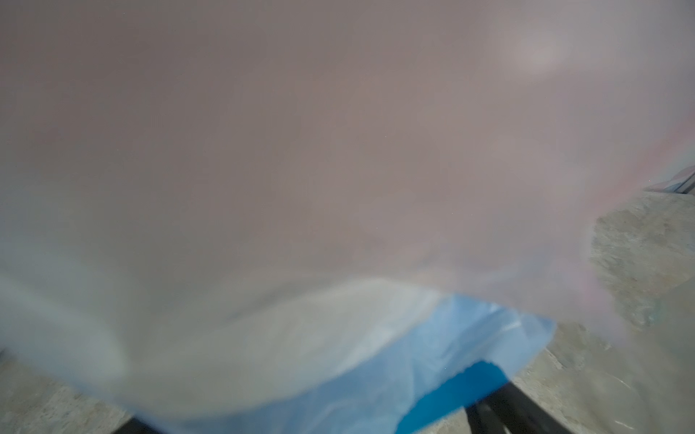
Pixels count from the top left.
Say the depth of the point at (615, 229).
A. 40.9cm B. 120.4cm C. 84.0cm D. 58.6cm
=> A
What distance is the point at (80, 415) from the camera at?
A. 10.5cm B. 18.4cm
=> B
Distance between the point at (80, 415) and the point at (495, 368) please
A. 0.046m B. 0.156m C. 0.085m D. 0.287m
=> D
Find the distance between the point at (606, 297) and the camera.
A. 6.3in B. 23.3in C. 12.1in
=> C
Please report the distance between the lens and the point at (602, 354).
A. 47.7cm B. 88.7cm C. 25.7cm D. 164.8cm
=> C
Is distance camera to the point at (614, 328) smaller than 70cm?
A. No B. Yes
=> B
